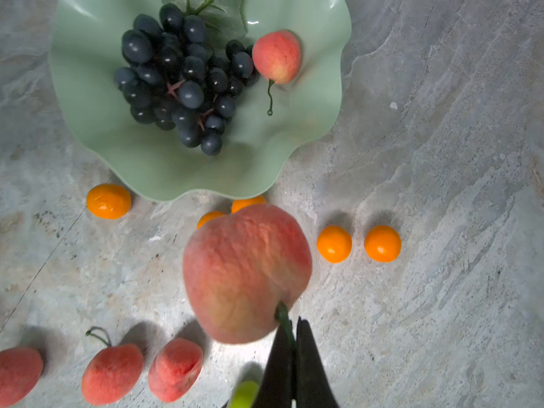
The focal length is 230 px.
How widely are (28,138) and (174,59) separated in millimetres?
192

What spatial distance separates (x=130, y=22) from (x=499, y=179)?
0.38 m

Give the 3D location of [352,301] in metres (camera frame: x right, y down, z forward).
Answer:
(0.080, 0.090, 0.221)

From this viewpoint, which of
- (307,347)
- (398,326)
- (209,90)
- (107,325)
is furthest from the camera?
(107,325)

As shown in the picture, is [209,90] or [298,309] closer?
[209,90]

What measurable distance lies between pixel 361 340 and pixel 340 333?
0.072 ft

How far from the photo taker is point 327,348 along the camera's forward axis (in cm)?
22.1

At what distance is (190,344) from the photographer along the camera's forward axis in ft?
0.70

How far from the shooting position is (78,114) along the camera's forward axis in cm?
18.9

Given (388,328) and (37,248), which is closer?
(388,328)

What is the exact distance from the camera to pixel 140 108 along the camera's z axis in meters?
0.18

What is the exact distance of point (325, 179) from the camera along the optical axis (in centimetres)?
22.8

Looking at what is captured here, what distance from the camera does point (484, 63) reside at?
0.721 feet

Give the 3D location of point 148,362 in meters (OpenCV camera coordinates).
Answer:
(-0.118, 0.143, 0.235)

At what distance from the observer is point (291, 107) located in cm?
21.6

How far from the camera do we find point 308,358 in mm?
71

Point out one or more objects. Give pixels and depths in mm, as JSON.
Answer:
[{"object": "mint-green fruit bowl", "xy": [154, 166], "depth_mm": 193}]

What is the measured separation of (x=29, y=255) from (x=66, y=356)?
0.323ft
